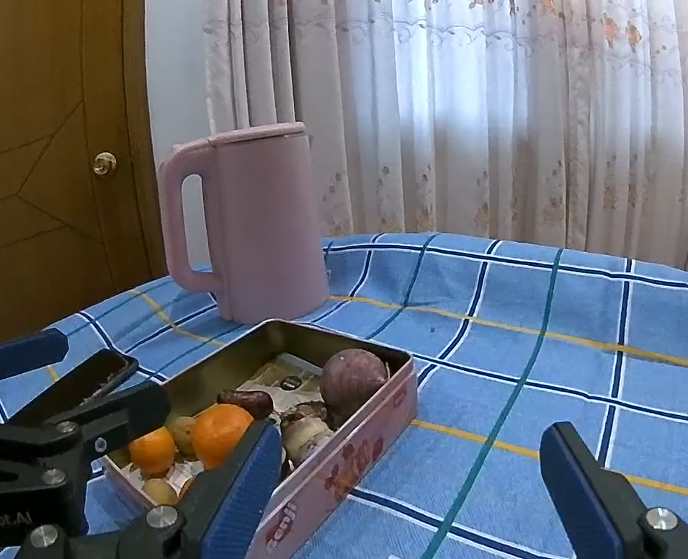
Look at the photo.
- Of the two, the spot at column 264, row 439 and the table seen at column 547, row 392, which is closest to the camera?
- The spot at column 264, row 439 is closer to the camera.
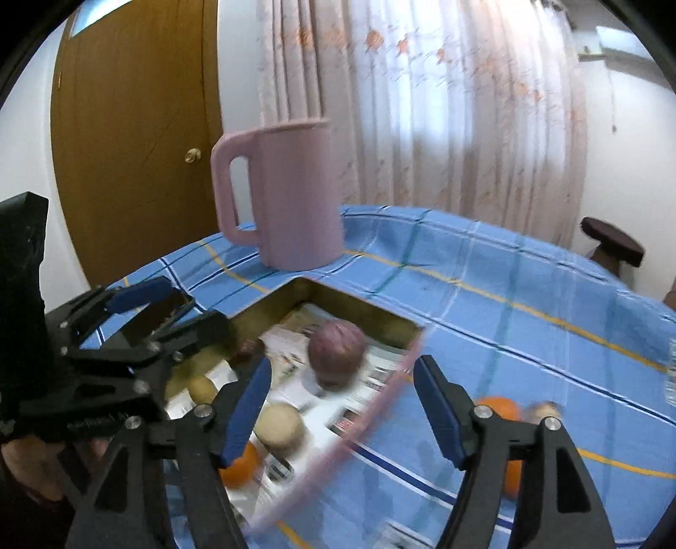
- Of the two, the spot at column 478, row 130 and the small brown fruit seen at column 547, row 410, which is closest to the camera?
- The small brown fruit seen at column 547, row 410 is closer to the camera.
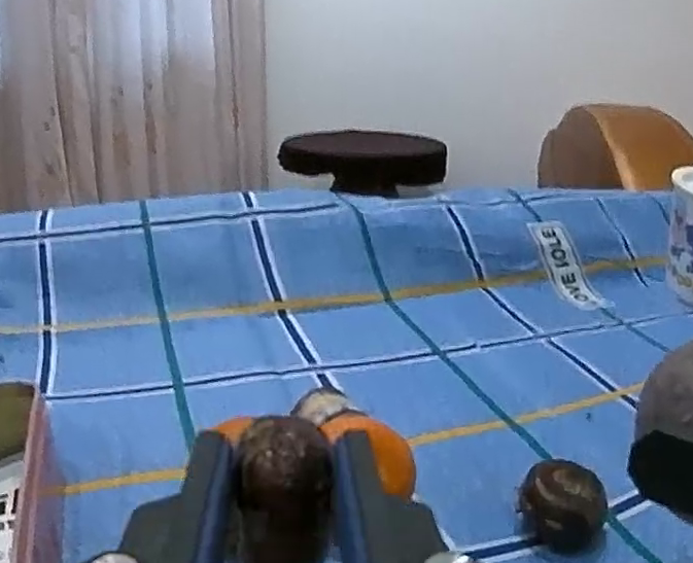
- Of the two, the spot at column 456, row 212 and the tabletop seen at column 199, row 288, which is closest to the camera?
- The tabletop seen at column 199, row 288 is closer to the camera.
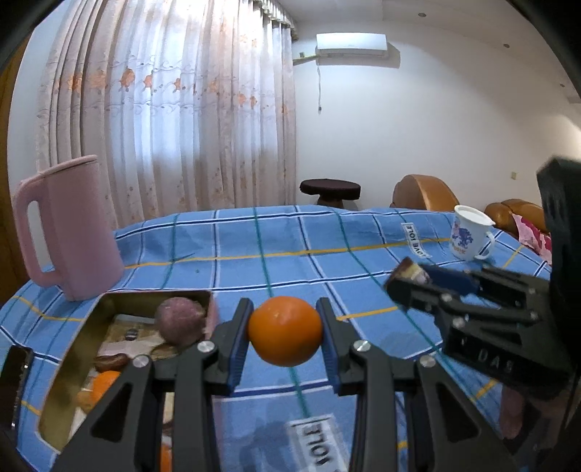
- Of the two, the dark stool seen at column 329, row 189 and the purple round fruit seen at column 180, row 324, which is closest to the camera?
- The purple round fruit is closer to the camera.
